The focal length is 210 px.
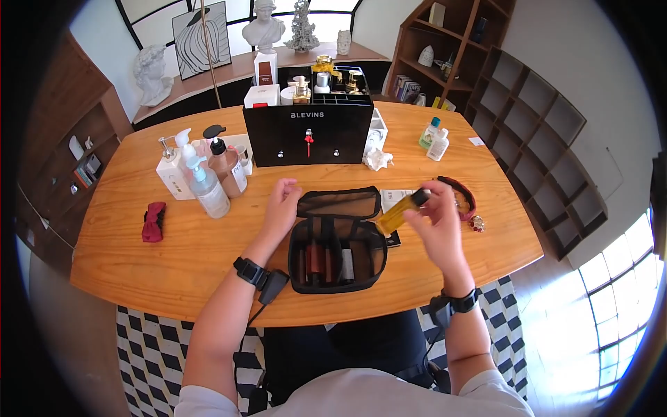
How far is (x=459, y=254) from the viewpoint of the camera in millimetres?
288

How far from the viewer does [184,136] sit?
347mm

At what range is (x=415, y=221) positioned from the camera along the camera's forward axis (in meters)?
0.30

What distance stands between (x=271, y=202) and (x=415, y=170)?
44.3cm

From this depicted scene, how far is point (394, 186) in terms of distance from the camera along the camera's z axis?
1.880ft

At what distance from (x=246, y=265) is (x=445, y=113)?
1.03 metres

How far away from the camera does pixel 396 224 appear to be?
0.35m

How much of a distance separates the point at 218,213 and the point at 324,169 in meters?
0.31

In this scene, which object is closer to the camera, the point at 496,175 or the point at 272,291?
the point at 272,291

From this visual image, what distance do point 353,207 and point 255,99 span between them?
320 millimetres

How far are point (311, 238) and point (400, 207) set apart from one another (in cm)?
18.9

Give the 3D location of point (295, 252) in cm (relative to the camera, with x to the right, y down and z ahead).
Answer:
(-9.5, 9.2, 42.1)

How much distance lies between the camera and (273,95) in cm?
40.8

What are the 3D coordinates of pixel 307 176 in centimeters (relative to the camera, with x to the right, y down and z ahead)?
(-9.0, -8.1, 56.1)

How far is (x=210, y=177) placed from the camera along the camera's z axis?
39.3cm

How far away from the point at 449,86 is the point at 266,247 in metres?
2.12

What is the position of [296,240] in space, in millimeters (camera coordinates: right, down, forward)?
(-92, 67, 424)

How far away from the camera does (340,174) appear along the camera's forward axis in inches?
22.76

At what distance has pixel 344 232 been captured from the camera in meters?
0.42
